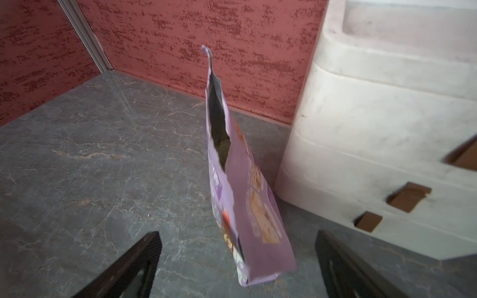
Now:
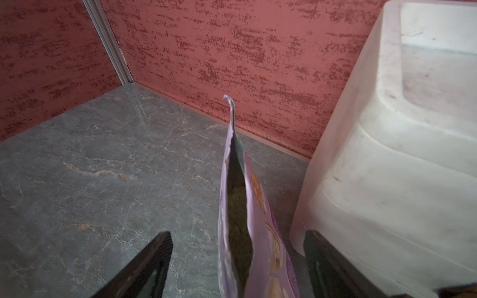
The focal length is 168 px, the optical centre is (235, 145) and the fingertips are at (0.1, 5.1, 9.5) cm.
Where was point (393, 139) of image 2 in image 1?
[335, 65]
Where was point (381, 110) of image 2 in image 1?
[325, 44]
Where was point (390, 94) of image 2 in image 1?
[332, 30]
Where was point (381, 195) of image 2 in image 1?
[335, 120]
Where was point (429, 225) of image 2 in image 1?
[371, 138]
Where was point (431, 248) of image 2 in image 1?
[375, 160]
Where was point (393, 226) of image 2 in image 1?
[347, 147]
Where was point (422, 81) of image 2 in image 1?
[365, 26]
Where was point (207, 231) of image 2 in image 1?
[201, 192]
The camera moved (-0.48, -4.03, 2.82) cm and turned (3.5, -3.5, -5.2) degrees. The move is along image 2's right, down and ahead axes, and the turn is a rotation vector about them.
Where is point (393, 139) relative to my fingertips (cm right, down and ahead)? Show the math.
Match in image 1: (335, 65)
Lens distortion: small, but non-square pixels can throw off triangulation
Depth by eye ≈ 10.5 cm
Right of the camera = (x − centre x) × depth / focal length = (393 − 235) × 10.5 / 168 = 9.9 cm
Down from the camera = (y − centre y) × depth / focal length = (139 − 145) × 10.5 / 168 = -0.4 cm
From the fingertips = (right, down, depth) − fingertips = (9.9, -0.4, 10.5) − (0.1, 5.1, 9.5) = (9.8, -5.5, 1.0) cm
Between the fingers? no
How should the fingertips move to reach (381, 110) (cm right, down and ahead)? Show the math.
Match in image 1: (325, 44)
Lens distortion: small, but non-square pixels can throw off triangulation
Depth by eye ≈ 10.5 cm
Right of the camera = (x − centre x) × depth / focal length = (381 − 235) × 10.5 / 168 = 9.1 cm
Down from the camera = (y − centre y) × depth / focal length = (110 − 145) × 10.5 / 168 = -2.2 cm
From the fingertips = (right, down, depth) − fingertips = (9.1, -2.2, 10.5) − (0.1, 5.1, 9.5) = (9.0, -7.3, 1.0) cm
Between the fingers? no
